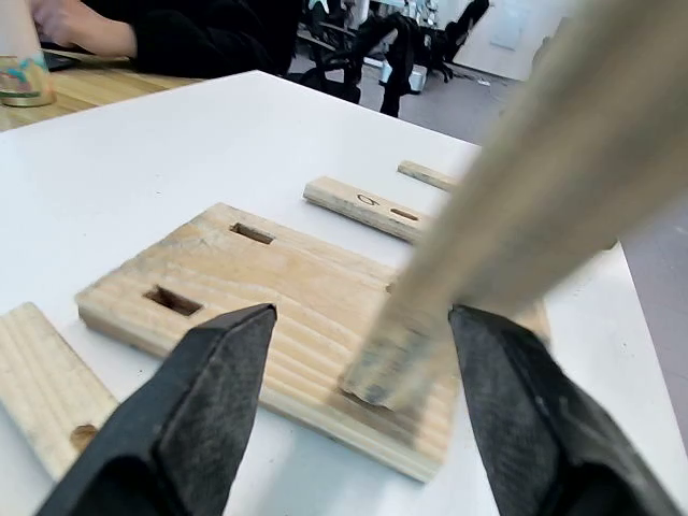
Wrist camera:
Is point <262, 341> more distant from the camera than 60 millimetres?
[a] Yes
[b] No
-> a
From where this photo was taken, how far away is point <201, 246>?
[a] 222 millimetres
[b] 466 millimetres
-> a
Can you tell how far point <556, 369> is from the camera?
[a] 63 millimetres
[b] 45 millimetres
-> a
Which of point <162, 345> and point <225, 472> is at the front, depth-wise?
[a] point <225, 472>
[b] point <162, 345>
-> a
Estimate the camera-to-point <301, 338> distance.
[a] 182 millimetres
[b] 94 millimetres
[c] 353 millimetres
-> a
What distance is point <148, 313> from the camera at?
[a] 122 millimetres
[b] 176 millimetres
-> b
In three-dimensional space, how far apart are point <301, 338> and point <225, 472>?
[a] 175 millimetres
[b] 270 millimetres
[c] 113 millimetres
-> c
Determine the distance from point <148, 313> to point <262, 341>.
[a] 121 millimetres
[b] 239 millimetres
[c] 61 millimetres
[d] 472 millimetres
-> a
